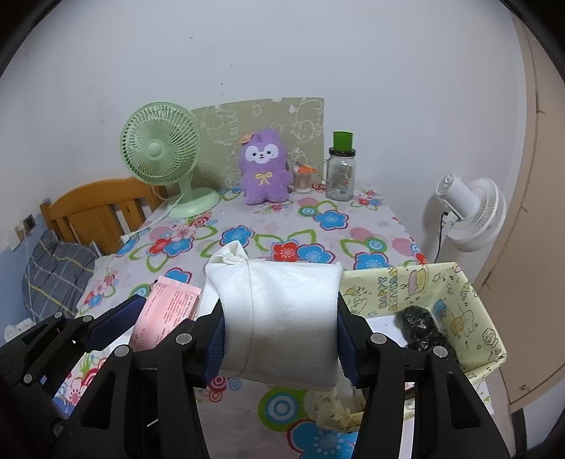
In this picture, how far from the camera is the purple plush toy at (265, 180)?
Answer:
56.0cm
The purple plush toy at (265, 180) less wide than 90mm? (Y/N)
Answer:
N
